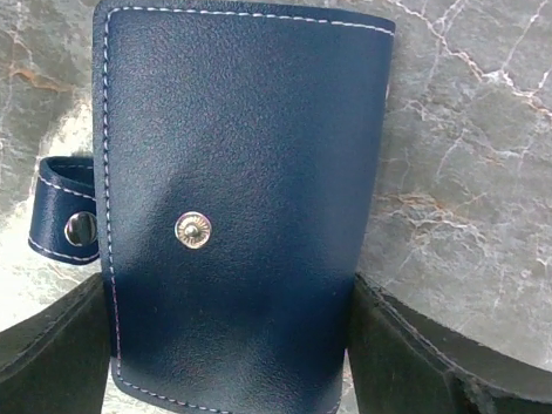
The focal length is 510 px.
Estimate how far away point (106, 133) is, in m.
0.122
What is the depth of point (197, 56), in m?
0.117
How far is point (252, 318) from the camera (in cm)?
12.5
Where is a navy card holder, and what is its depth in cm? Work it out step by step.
Location: (239, 86)
Edges: (170, 409), (235, 3)
Size in pixels = √((235 - 170)² + (409 - 3)²) = 411 px
Physical size ≈ 10.1 cm
Depth = focal length · physical size / size in pixels = 510 · 10.1 / 411 = 12.5 cm
